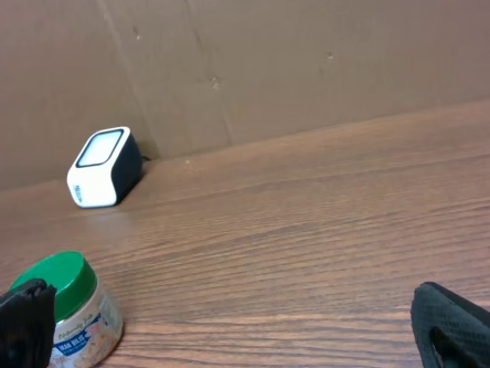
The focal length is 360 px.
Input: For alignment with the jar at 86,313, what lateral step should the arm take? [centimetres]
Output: 12.7 centimetres to the left
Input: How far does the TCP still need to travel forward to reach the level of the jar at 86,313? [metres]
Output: 0.141 metres
